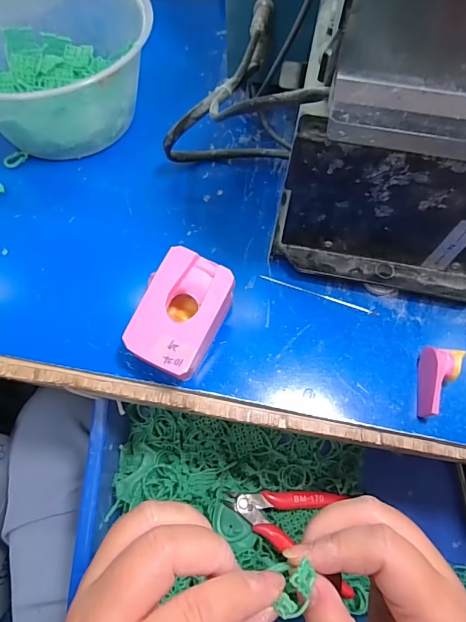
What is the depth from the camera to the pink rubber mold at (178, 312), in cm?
25.7
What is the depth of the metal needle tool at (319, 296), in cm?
28.8
